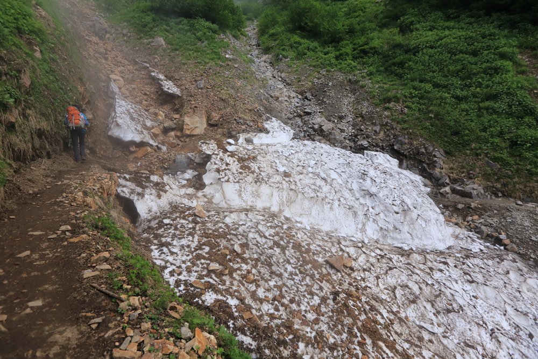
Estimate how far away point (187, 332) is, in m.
3.381
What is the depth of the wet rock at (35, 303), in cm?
313.3
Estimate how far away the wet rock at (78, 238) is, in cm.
422.7
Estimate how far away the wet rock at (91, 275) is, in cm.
366.1
